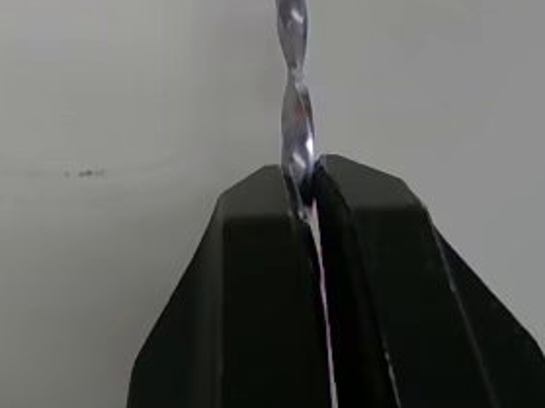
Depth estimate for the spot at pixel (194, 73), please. ~122 mm
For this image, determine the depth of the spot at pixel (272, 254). ~70 mm
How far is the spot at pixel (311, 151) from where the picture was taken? ~104 mm
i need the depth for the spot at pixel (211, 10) ~124 mm
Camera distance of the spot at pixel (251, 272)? ~68 mm
